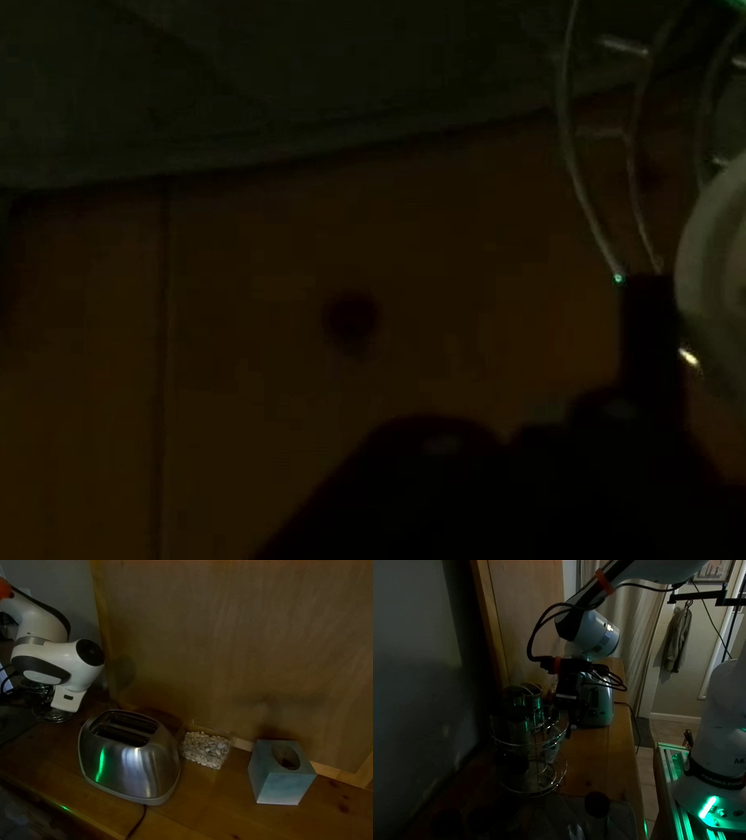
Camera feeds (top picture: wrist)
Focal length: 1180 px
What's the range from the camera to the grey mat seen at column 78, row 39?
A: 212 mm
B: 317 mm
B
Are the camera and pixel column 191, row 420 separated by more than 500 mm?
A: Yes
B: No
B
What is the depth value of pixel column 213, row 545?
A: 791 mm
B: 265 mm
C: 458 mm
B
